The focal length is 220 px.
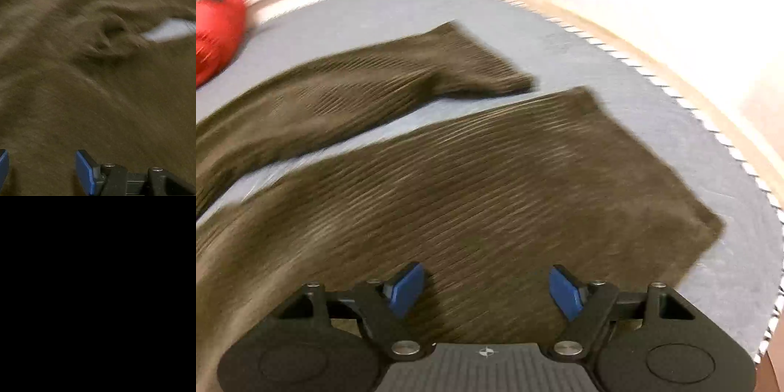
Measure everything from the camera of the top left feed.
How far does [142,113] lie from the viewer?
0.26 meters

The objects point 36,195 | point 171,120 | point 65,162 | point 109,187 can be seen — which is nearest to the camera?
point 109,187

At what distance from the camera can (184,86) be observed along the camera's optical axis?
0.30 m

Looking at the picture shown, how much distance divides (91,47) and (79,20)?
55 millimetres

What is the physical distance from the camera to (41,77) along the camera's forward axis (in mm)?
246

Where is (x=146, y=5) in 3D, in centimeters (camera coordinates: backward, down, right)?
(-37.0, -16.6, 9.5)

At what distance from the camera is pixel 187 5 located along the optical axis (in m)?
0.48

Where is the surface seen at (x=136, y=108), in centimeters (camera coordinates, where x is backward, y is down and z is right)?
(-25.7, 1.2, 4.6)

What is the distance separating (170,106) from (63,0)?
0.21 metres

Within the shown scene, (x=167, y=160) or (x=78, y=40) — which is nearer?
(x=167, y=160)

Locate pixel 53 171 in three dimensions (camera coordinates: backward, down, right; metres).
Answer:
(-0.191, 0.068, -0.039)

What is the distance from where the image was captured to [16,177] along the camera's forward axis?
174 millimetres

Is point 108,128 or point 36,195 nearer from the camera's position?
point 36,195

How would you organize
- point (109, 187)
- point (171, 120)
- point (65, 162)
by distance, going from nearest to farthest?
point (109, 187) → point (65, 162) → point (171, 120)

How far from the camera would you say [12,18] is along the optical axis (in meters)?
0.28

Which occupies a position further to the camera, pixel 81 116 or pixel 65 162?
pixel 81 116

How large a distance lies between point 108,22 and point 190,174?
228 millimetres

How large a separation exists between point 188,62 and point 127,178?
0.913ft

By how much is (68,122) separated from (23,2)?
19.9 centimetres

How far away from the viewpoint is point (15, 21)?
277 millimetres

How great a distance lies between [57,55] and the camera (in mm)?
263

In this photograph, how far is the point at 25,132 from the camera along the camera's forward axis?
0.20 metres

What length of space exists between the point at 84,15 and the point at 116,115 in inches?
5.95
